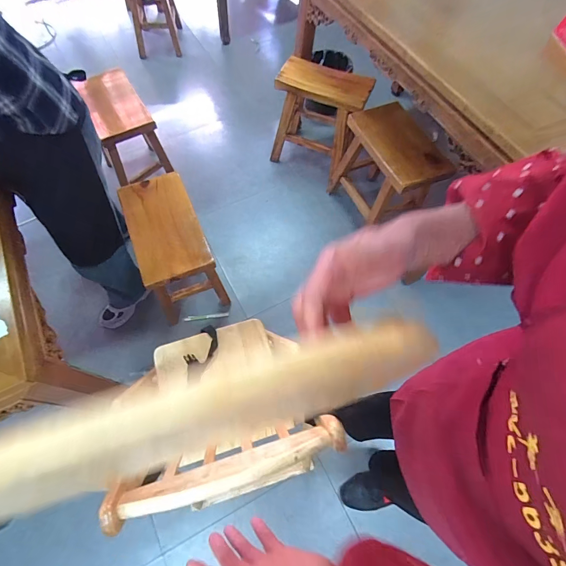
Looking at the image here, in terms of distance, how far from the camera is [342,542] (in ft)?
3.47

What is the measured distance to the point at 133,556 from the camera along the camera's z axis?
1.02 m

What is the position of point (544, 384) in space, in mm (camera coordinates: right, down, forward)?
(194, 76, 262)

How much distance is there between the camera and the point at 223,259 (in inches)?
57.39

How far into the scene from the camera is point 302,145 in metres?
1.66

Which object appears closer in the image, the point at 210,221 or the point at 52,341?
the point at 52,341

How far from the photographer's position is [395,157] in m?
1.21

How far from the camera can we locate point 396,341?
23.2 centimetres

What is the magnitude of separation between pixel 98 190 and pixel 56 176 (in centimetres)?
10.3

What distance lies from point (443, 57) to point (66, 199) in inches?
48.64

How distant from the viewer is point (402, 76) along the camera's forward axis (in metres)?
1.12

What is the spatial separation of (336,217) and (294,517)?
1253 millimetres

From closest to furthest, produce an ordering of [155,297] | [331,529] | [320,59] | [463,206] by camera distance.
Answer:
[463,206] < [331,529] < [155,297] < [320,59]

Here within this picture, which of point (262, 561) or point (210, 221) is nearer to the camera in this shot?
point (262, 561)

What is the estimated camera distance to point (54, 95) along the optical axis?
24.92 inches

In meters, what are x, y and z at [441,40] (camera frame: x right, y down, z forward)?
(0.494, -0.769, 1.054)

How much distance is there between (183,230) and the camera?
3.496ft

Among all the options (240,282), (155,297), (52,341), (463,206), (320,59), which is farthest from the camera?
(320,59)

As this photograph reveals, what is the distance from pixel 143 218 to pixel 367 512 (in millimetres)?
1214

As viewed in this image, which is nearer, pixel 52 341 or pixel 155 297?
pixel 52 341

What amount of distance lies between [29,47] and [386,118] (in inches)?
46.26

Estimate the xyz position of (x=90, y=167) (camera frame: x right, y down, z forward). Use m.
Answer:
(-0.505, -0.303, 0.805)

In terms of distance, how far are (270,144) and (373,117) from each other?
2.367 feet
